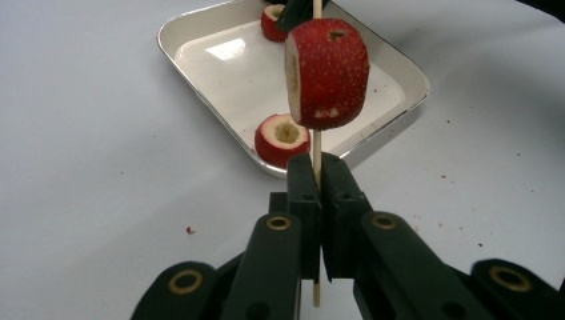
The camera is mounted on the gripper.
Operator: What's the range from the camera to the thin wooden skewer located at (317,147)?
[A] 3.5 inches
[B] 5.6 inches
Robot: [A] 3.5 inches
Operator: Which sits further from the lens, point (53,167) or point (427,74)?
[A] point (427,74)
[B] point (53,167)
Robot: [A] point (427,74)
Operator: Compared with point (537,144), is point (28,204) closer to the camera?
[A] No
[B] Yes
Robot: [B] Yes
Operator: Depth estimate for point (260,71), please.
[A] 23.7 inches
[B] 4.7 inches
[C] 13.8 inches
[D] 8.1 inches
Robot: [D] 8.1 inches
